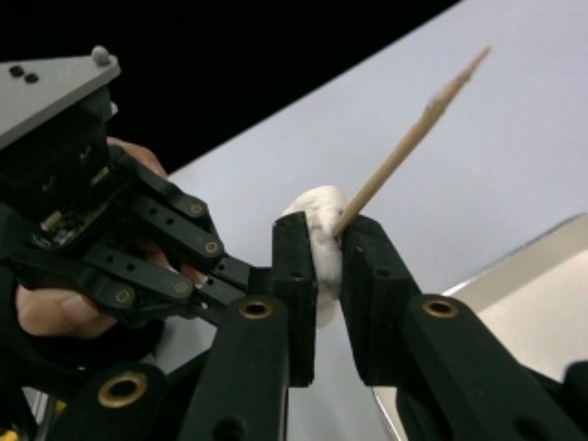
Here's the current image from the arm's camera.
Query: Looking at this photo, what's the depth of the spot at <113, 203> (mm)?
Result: Maybe 171 millimeters.
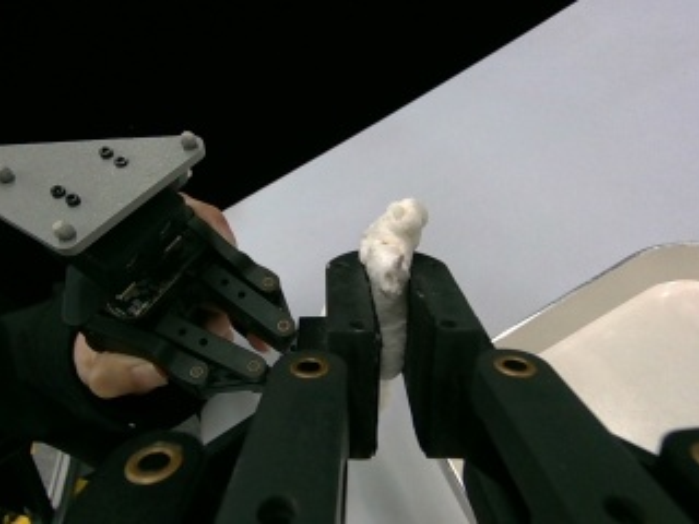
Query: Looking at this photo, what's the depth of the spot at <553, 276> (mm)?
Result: Maybe 258 millimeters.
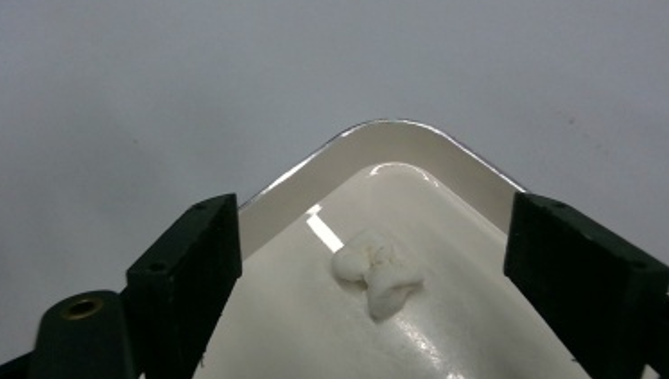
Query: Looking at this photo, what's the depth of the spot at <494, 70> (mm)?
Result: Maybe 178 millimeters.
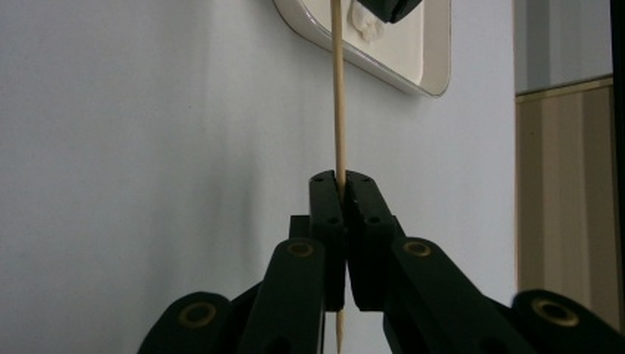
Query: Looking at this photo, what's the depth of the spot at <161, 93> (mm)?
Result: Maybe 105 millimeters.
